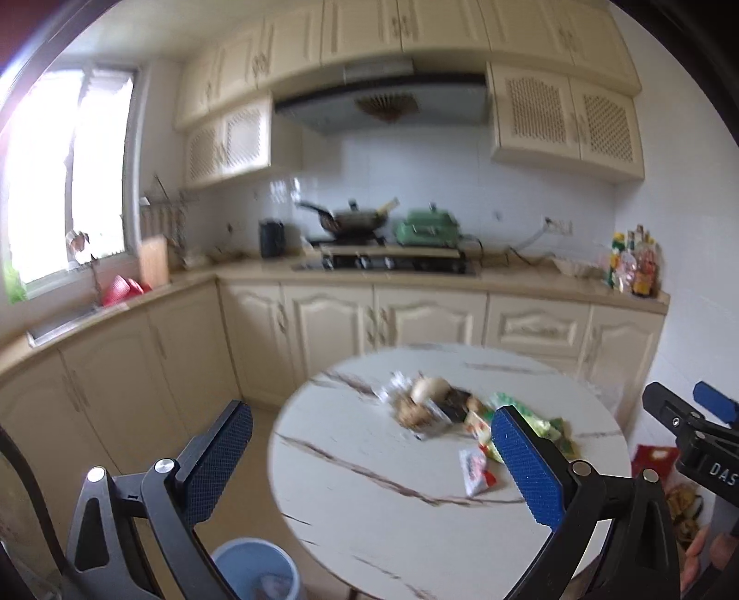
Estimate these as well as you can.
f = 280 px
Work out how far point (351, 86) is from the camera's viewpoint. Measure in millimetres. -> 938 millimetres.
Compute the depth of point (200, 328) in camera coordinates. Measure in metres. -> Roughly 1.234 metres.
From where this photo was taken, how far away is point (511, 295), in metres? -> I'd estimate 1.003 metres.
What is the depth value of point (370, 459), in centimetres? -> Roughly 32.6 centimetres from the viewpoint.
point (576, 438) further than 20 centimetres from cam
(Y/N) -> Y
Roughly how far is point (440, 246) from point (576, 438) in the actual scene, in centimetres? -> Somewhere around 94.1 centimetres.
